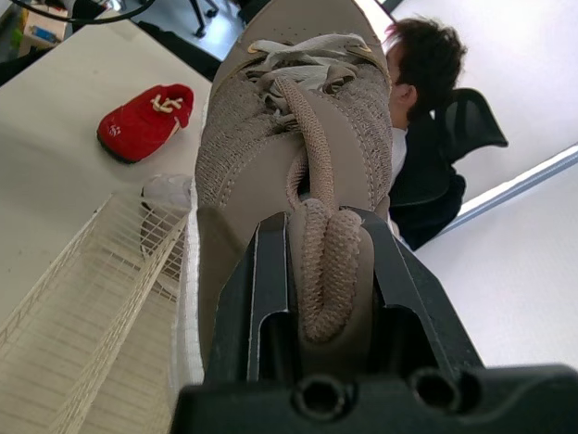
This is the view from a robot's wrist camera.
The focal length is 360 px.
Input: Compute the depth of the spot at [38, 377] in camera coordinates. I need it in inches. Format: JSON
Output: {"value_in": 12}
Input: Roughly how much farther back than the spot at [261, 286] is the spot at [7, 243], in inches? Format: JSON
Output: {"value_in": 11}
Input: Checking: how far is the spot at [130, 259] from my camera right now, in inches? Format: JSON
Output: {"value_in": 16}
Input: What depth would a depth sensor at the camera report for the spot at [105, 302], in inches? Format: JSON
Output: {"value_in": 15}
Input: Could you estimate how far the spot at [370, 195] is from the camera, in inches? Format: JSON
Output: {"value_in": 4}
